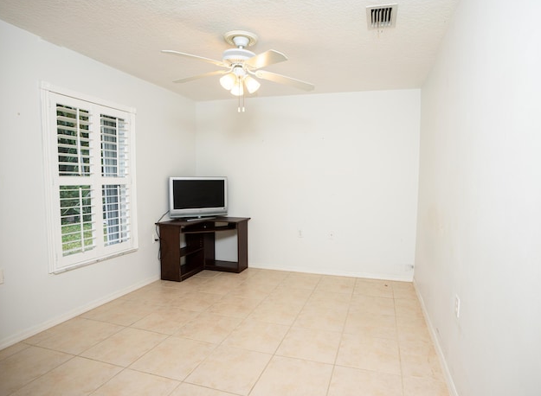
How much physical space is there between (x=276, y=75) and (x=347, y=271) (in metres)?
2.89

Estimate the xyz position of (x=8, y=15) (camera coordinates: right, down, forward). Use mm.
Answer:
(-1903, -1329, 2321)

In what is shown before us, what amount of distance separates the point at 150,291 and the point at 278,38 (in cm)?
303

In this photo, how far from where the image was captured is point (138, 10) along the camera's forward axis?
2.23 metres

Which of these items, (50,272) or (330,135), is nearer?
(50,272)

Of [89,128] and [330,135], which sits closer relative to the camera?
[89,128]

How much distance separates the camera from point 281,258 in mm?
4686

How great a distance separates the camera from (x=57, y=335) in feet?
8.79

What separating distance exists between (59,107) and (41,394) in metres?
2.23

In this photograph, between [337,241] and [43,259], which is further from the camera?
[337,241]

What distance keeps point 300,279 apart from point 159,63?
306cm

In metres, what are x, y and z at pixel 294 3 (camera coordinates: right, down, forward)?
(0.16, -1.27, 2.10)

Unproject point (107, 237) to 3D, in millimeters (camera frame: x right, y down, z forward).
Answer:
(-1711, 414, 3369)

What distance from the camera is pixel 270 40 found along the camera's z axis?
8.70 ft

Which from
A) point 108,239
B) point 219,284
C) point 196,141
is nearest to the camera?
point 108,239

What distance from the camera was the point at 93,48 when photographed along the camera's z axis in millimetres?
2914

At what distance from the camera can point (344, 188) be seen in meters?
4.36

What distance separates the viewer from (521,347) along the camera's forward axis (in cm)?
114

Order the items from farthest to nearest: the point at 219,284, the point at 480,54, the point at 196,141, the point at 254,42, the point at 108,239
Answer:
1. the point at 196,141
2. the point at 219,284
3. the point at 108,239
4. the point at 254,42
5. the point at 480,54

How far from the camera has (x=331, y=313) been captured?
321 cm

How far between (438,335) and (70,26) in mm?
3717

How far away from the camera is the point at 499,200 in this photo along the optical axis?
4.54 feet

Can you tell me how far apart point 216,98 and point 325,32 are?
2520 mm
